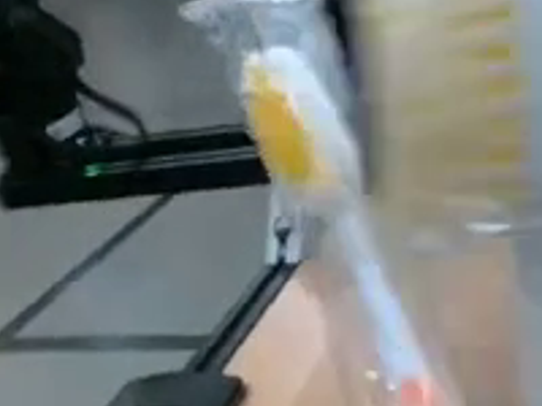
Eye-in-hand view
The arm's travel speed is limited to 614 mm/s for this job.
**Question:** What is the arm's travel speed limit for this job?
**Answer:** The arm's travel speed limit is 614 mm/s.

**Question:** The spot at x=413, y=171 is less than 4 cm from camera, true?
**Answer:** No.

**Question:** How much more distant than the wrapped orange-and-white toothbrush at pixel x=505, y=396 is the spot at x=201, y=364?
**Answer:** 29.5 cm.

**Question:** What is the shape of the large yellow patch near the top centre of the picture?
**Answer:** An elongated oval

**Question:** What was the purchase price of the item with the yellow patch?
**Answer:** The price cannot be determined from the photo.

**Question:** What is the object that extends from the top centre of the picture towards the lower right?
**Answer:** A brush in clear wrapping

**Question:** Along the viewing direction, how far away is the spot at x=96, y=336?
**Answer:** 224.9 cm.

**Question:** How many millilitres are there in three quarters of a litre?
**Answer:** 750 millilitres

